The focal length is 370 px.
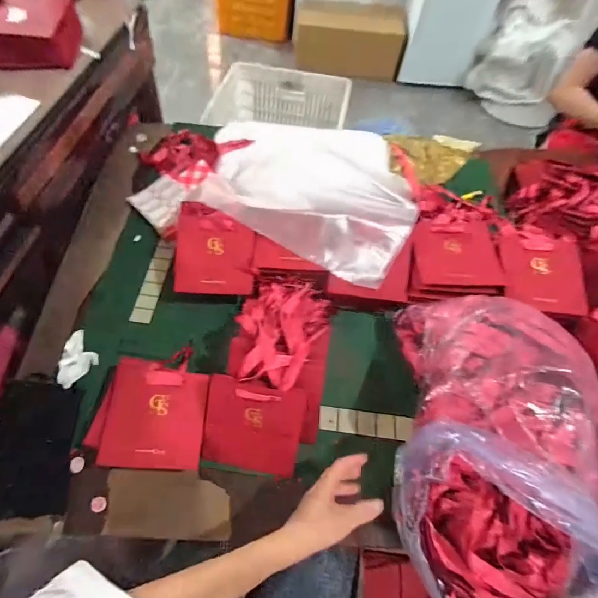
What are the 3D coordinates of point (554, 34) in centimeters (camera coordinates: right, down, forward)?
(112.4, -116.9, 182.4)

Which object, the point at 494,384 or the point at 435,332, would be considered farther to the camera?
the point at 435,332

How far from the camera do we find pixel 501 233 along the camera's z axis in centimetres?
74.6

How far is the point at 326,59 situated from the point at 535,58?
107.5cm

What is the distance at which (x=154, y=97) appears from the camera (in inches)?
38.29

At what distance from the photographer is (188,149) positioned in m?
0.905

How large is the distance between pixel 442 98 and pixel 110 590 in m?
2.510

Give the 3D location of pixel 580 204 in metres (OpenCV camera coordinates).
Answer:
(0.599, -0.199, 0.859)

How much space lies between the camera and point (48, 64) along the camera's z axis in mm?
609

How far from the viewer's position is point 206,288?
653 millimetres

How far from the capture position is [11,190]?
1.648 ft

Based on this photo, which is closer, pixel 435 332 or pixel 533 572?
pixel 533 572

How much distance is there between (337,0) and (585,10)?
1199 millimetres

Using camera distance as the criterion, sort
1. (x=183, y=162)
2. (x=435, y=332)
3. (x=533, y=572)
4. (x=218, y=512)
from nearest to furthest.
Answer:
(x=533, y=572)
(x=218, y=512)
(x=435, y=332)
(x=183, y=162)

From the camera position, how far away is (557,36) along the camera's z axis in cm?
182.3

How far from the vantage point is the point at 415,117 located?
7.403 ft

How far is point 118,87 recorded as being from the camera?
0.748m

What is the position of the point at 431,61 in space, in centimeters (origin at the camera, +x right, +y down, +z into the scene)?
(67.7, -123.5, 207.7)

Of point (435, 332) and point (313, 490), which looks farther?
point (435, 332)

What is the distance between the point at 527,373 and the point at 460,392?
0.249ft

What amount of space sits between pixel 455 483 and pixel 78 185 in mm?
816

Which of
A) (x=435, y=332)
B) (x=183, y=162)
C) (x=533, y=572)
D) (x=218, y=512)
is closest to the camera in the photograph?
(x=533, y=572)

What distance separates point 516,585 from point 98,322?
71.9 centimetres
